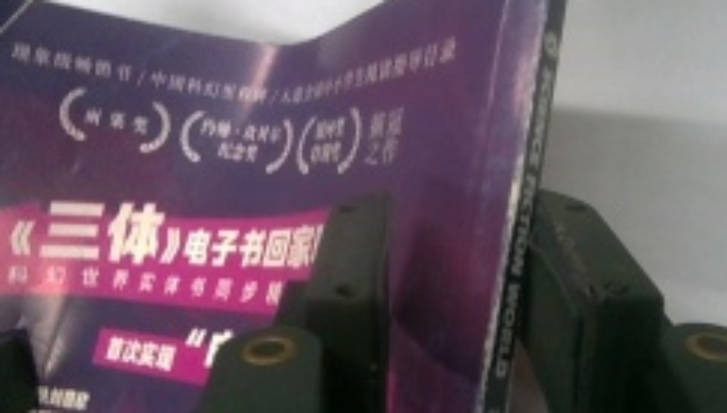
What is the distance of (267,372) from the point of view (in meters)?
0.065

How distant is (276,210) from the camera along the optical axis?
0.164 metres

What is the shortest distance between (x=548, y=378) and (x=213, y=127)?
0.125 meters

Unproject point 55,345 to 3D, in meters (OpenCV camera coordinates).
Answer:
(-0.085, 0.038, 0.184)

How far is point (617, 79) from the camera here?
136 millimetres

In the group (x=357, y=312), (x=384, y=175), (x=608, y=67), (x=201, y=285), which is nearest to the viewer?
(x=357, y=312)

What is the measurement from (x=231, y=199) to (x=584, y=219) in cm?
10.9

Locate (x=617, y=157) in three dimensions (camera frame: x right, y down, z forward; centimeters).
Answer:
(5.2, -1.0, 13.1)

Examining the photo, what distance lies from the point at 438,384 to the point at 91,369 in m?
0.129

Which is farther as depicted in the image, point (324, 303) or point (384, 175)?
point (384, 175)

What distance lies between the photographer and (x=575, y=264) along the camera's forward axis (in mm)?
76

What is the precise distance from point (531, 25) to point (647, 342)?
0.144 ft

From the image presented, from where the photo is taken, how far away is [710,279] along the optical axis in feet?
0.382

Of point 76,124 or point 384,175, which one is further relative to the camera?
point 76,124

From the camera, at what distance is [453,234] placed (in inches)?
3.50

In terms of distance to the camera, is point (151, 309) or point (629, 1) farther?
point (151, 309)

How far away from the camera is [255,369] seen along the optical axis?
0.066 m

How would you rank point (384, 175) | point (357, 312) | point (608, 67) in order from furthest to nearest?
1. point (608, 67)
2. point (384, 175)
3. point (357, 312)

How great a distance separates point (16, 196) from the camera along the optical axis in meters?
0.179

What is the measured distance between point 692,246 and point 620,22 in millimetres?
52

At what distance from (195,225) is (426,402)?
0.107 meters

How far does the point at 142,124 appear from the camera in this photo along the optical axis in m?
0.180

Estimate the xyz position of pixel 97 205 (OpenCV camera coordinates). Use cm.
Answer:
(-7.3, 0.0, 18.2)
